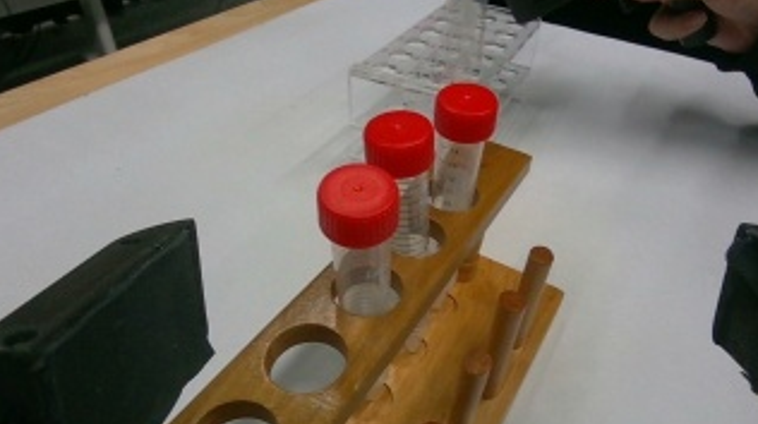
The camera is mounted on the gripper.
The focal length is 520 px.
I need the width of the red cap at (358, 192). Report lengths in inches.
0.7 in

